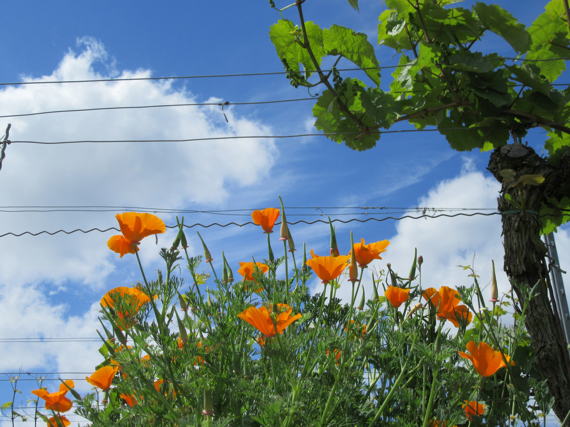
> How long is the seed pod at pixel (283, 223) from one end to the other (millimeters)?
42 mm
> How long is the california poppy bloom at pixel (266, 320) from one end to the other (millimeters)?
48 mm
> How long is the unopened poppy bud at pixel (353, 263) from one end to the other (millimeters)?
48 mm
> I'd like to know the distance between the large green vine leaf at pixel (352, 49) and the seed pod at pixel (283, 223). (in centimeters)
36.5 cm
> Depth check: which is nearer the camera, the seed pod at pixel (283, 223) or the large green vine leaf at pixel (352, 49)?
the seed pod
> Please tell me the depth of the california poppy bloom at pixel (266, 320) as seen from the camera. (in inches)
15.0 in
